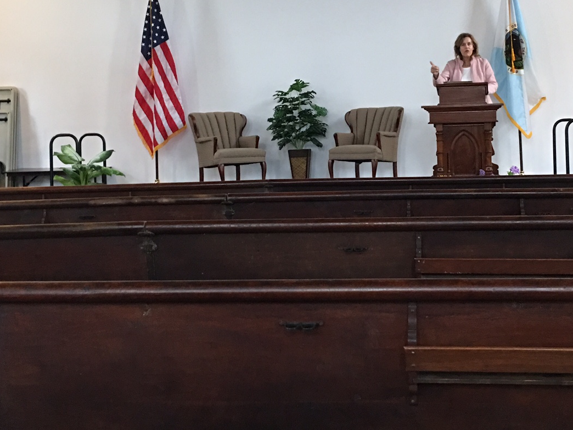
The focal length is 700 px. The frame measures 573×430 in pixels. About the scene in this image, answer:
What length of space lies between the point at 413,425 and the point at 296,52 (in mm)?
6381

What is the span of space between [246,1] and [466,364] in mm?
6705

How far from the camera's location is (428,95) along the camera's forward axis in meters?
7.28

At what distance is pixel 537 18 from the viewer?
6984 mm

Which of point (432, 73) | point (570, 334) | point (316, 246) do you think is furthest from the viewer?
point (432, 73)

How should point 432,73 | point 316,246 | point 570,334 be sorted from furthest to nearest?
point 432,73 > point 316,246 > point 570,334

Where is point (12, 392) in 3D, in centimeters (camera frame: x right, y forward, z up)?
(-57, 157, -37)

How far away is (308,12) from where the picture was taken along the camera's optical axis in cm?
741

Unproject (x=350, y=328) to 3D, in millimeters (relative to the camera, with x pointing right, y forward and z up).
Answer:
(130, 1445, -225)

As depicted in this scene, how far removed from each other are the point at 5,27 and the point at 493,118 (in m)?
5.45

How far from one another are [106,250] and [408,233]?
106cm

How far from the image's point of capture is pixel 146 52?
7.37 metres

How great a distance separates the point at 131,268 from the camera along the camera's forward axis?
2.56 meters

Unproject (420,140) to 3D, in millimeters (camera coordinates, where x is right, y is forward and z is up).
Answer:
(1421, 7350, 793)

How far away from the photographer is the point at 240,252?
2.50 metres

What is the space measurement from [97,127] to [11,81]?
3.62 ft

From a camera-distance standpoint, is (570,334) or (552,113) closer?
(570,334)

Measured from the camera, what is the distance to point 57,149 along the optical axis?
25.9 ft

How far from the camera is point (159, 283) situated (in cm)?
151

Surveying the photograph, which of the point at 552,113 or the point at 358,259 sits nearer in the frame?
the point at 358,259

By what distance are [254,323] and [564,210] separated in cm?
197

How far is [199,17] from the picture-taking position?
762 centimetres

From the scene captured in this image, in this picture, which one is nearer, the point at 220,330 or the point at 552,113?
the point at 220,330
